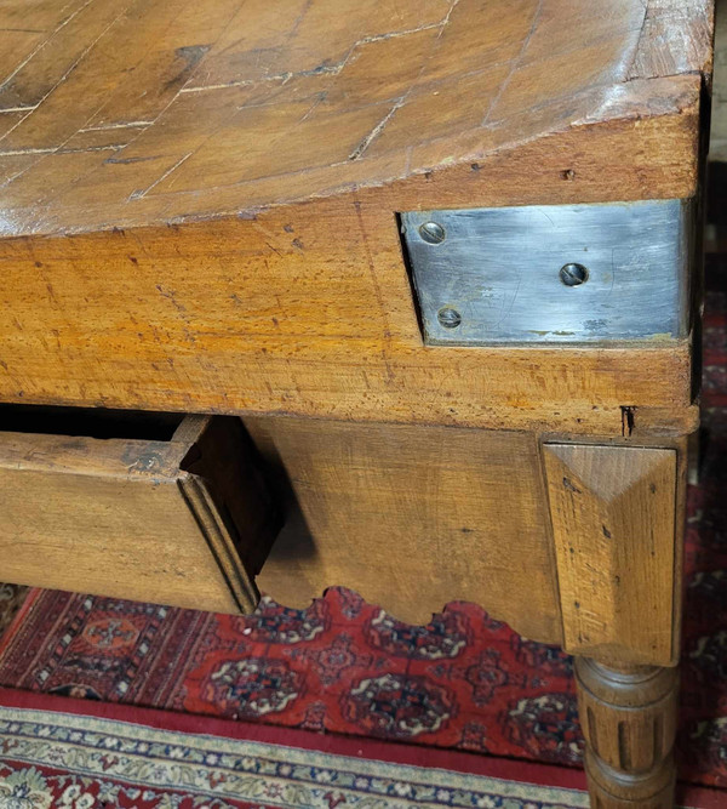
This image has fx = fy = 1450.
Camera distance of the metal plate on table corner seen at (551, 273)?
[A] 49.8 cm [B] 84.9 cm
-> [B] 84.9 cm
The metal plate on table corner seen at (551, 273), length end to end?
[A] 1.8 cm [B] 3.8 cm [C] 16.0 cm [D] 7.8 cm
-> [C] 16.0 cm
